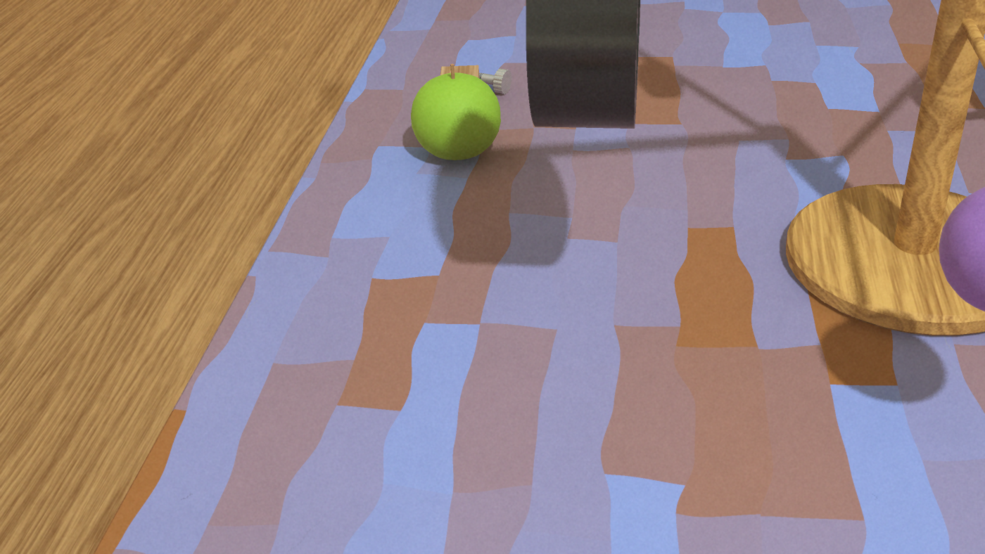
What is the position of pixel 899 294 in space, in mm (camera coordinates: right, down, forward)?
(222, 9, 593)

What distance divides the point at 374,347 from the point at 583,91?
0.195m

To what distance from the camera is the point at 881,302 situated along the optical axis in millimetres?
588

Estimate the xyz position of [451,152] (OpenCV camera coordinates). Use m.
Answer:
(-0.028, -0.085, 0.745)

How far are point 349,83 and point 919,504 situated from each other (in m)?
2.166

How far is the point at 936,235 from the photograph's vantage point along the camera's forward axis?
61.8 cm

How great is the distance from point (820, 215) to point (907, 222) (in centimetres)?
5.8

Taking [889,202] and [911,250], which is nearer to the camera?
[911,250]

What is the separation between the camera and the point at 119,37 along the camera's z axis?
281.1cm

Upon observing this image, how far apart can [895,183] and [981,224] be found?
0.942ft

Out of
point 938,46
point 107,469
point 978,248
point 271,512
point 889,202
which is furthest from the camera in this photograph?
point 107,469

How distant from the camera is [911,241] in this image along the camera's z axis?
620mm

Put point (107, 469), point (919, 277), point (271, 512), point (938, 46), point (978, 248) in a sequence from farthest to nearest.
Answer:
point (107, 469) → point (919, 277) → point (938, 46) → point (271, 512) → point (978, 248)

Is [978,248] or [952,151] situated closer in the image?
[978,248]

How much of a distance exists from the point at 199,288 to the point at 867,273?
143.7cm

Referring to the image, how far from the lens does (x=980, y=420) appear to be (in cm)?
52.9

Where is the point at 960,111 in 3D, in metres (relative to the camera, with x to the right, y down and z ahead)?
(0.246, -0.087, 0.572)

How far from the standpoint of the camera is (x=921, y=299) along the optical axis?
588 mm

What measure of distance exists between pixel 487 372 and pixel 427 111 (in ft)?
0.760

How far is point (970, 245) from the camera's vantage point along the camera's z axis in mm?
442

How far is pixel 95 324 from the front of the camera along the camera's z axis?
1.788 m

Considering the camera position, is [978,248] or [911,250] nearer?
[978,248]

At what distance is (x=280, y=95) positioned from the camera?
8.136ft
